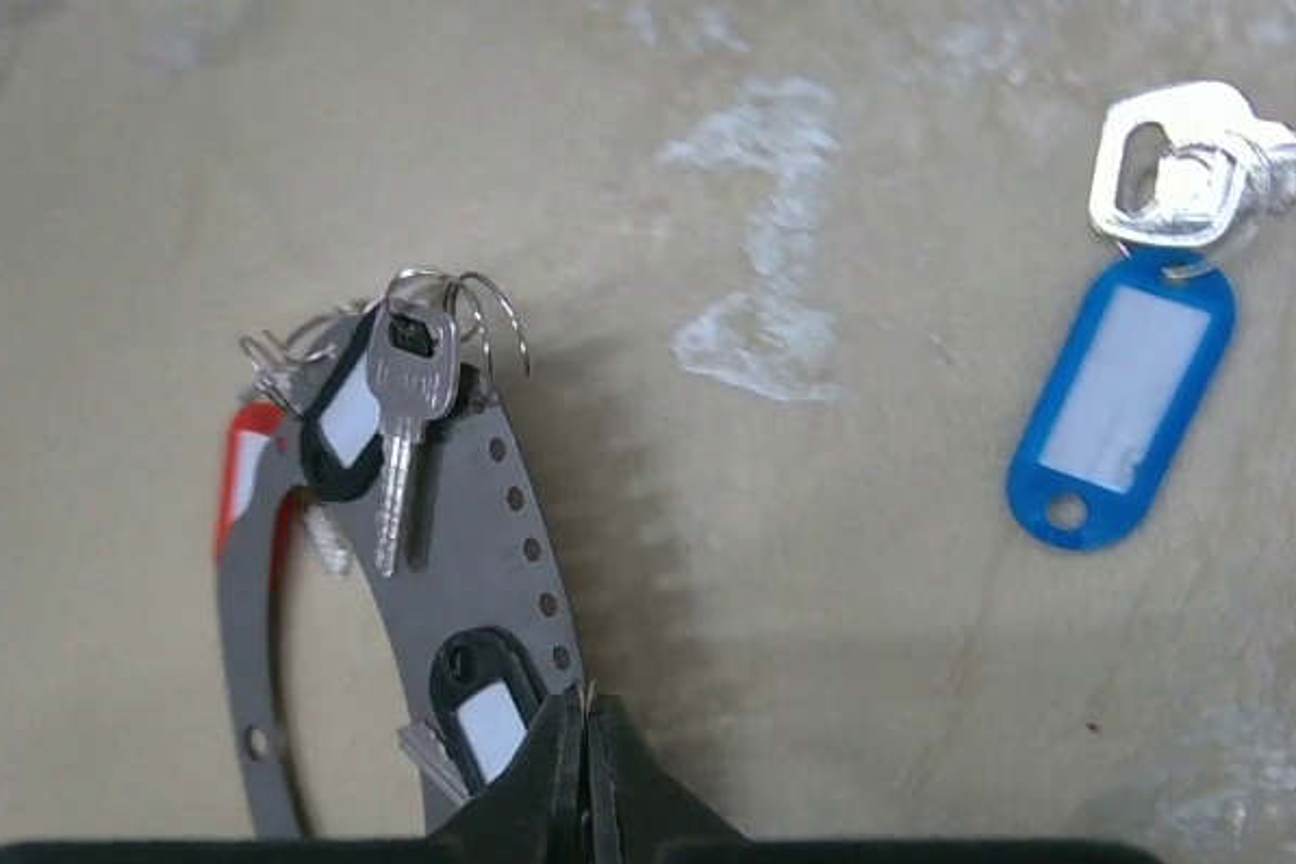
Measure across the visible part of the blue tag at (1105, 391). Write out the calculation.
Physical size: about 2.2 cm
Opposite edges: (1053, 367), (1186, 430)
Apparent size = sqrt((1186 - 1053)^2 + (430 - 367)^2) = 147 px
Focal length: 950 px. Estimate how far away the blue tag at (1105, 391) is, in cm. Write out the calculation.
Depth = focal length * physical size / apparent size = 950 * 2.2 / 147 = 14.2 cm
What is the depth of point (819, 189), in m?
0.169
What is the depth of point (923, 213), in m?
0.161
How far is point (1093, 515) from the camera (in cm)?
14.9
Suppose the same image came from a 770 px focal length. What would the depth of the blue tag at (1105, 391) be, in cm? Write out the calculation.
Depth = focal length * physical size / apparent size = 770 * 2.2 / 147 = 11.5 cm
